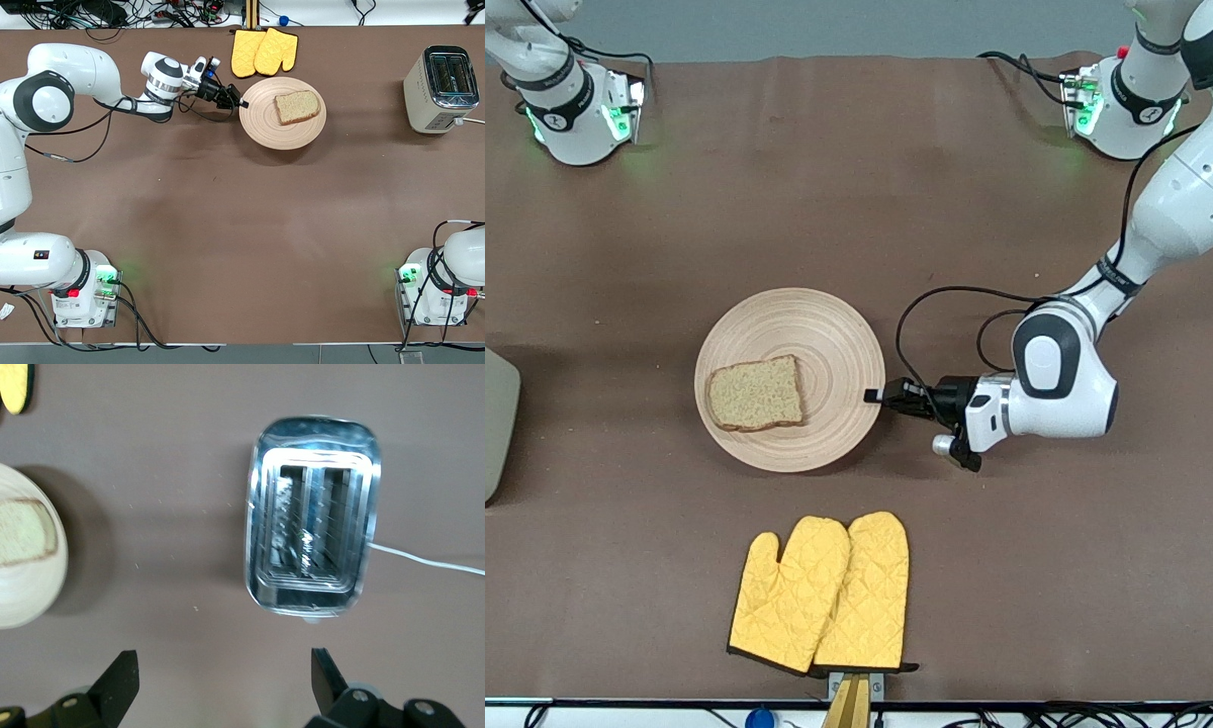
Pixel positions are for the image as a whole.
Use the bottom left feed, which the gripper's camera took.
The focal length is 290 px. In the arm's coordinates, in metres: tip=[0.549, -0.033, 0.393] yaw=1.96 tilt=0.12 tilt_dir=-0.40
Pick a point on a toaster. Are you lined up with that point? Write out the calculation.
Toaster: pixel (311, 547)
Where the gripper would land: (249, 559)
Offset right in the picture ≈ 0.078 m
Offset up in the picture ≈ 0.017 m
Picture right, in the arm's axes = (cos(yaw), sin(yaw)) = (cos(1.96), sin(1.96)) = (-0.379, 0.925)
Picture up, in the arm's axes = (-sin(yaw), cos(yaw)) = (-0.925, -0.379)
Move = offset right × picture right + offset up × picture up = 0.078 × (-0.379, 0.925) + 0.017 × (-0.925, -0.379) = (-0.045, 0.066) m
Goal = tip + move = (0.549, -0.033) + (-0.045, 0.066) = (0.504, 0.033) m
Distance to move = √((-0.045)² + 0.066²) = 0.080 m
Lined up (within 0.02 m)? 0.080 ≥ 0.02, so no
